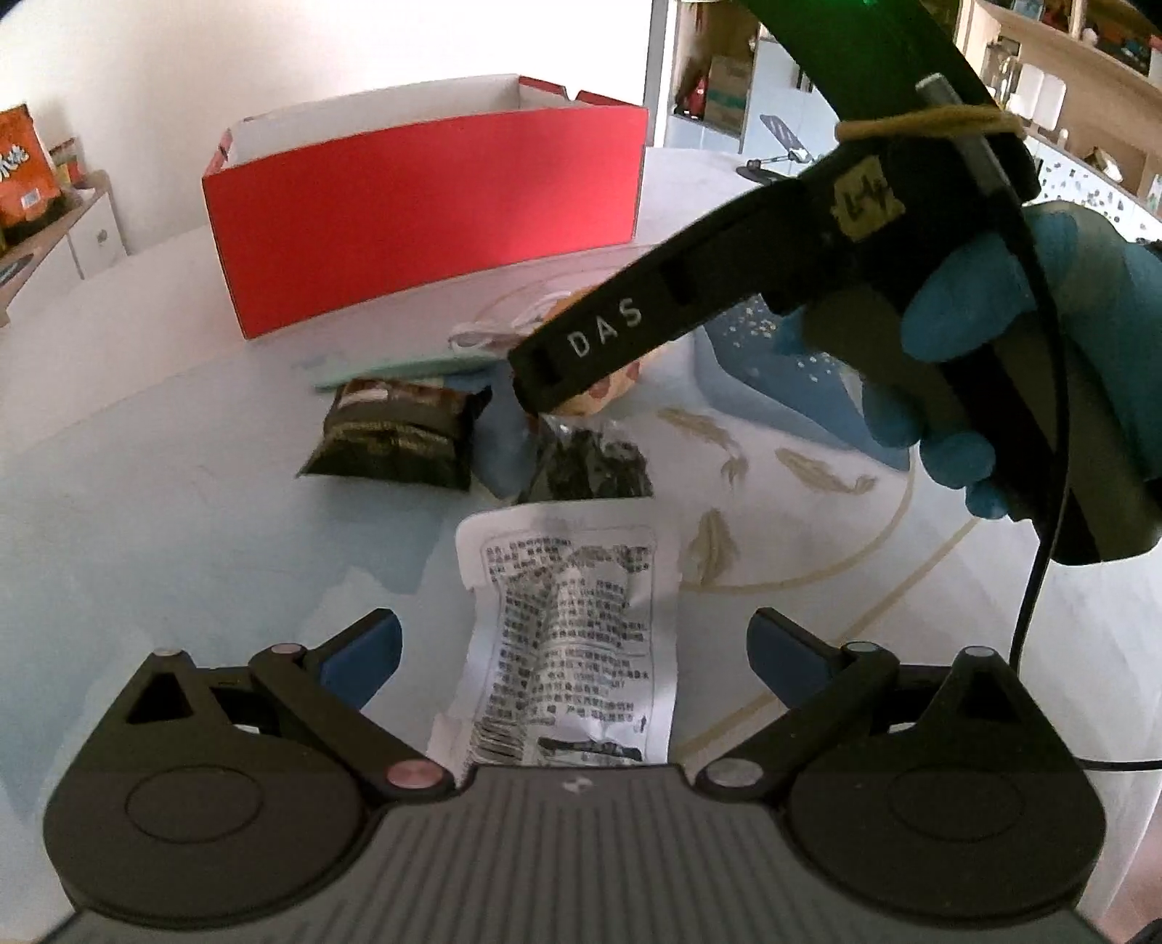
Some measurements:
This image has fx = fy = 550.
distance camera the white printed sachet
Round it. Say it as you would aloud. fourteen centimetres
What's the actual width across the dark green foil packet? Round it. Say it as you would aloud. four centimetres
Need depth of the dark green foil packet from the camera. Round it. Say it as you would aloud. nineteen centimetres
